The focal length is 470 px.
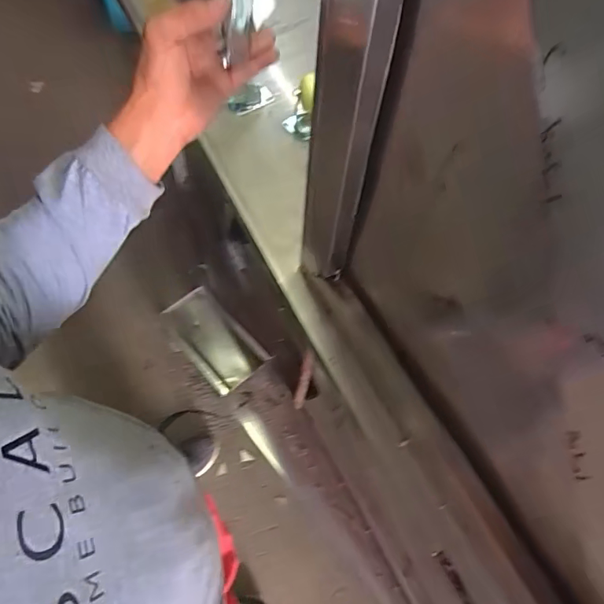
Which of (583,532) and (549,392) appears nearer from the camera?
(583,532)

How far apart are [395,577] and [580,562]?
2.672 ft

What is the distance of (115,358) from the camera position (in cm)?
137.4

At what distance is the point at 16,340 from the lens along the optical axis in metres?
0.409

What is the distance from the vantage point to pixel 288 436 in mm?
1394

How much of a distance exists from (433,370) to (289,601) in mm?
945

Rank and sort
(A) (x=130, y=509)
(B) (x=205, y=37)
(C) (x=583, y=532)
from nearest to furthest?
(A) (x=130, y=509) → (B) (x=205, y=37) → (C) (x=583, y=532)

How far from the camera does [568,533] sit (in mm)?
544

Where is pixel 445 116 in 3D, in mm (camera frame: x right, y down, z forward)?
(143, -185, 470)

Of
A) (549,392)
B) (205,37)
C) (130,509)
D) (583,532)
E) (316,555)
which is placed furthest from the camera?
(316,555)

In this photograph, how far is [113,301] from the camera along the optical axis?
4.351 feet

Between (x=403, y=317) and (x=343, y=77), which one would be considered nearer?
(x=343, y=77)

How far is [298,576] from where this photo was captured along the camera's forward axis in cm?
126.6

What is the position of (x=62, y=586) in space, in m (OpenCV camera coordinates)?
(-0.117, 0.139, 0.231)

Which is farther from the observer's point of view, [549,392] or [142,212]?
[549,392]

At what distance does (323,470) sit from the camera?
1350 mm

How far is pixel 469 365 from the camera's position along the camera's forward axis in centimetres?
62.4

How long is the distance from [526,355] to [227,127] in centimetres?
68.1

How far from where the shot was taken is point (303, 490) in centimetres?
134.2

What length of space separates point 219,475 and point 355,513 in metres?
0.398

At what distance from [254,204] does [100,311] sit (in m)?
0.694

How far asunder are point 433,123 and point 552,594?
1.719 ft

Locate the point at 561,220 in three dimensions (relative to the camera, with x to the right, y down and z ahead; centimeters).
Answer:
(30.6, -9.6, 55.8)
